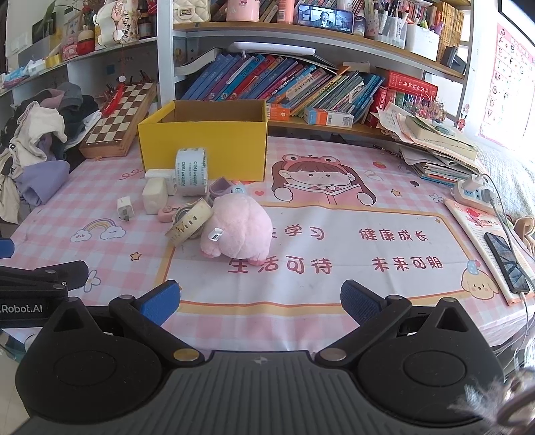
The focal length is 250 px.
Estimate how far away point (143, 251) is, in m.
0.320
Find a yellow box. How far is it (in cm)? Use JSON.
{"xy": [231, 130], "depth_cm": 40.7}
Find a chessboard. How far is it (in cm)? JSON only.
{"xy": [110, 138], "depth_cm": 53.2}
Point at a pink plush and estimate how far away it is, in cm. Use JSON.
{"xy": [246, 225], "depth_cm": 26.6}
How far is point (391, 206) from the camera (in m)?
0.438
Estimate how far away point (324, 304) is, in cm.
27.0
